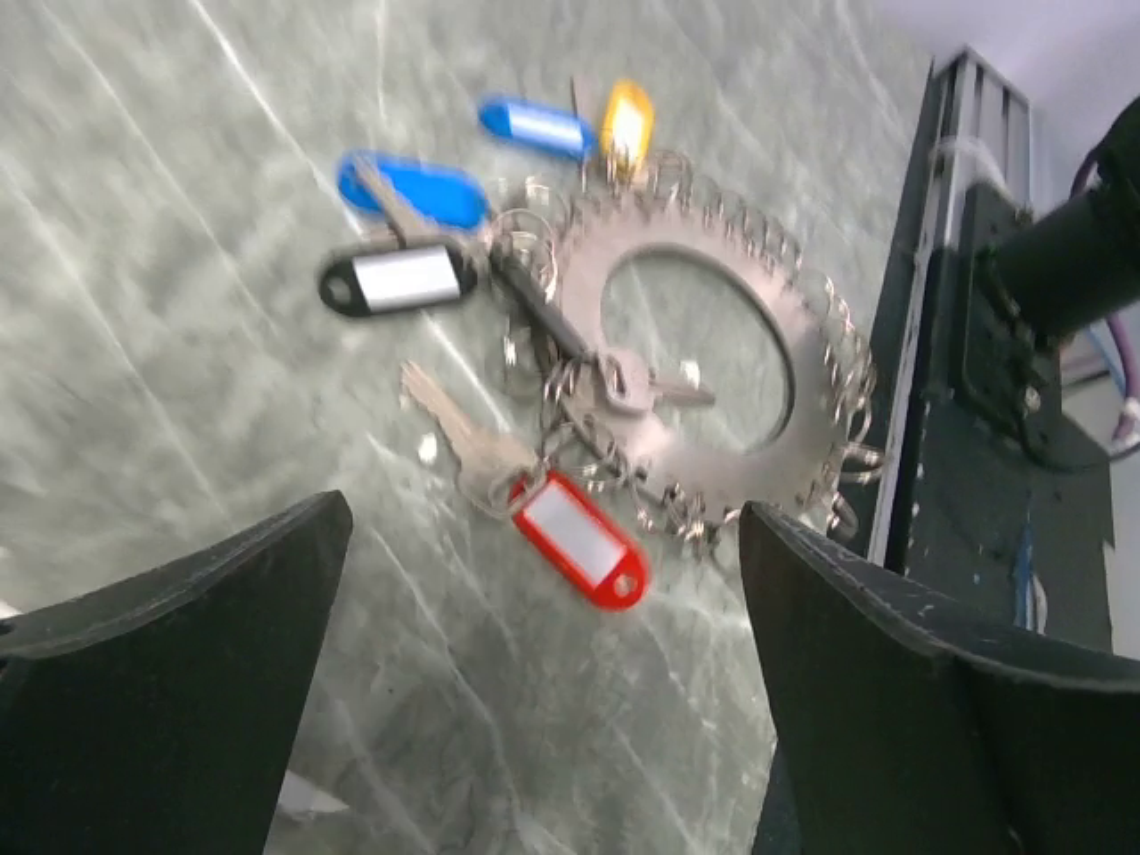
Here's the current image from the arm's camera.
[request] Sorting by position in the frame with the highest in the image listed first, which of the metal key at pixel 488,455 or the blue key at pixel 517,120 comes first?
[reply] the blue key
[request] Treated as a south-up map, would the blue key at pixel 517,120 lie to the south of the metal key at pixel 488,455?
[reply] yes
